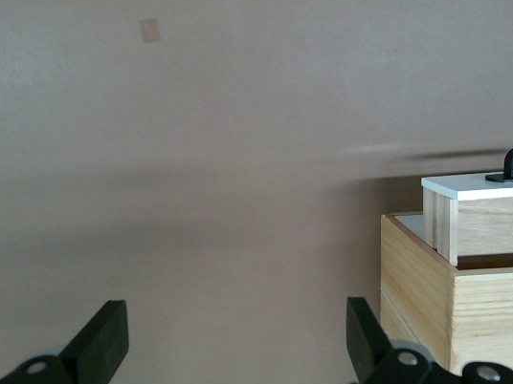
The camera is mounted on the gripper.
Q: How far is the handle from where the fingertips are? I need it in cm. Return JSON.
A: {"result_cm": 34.8}
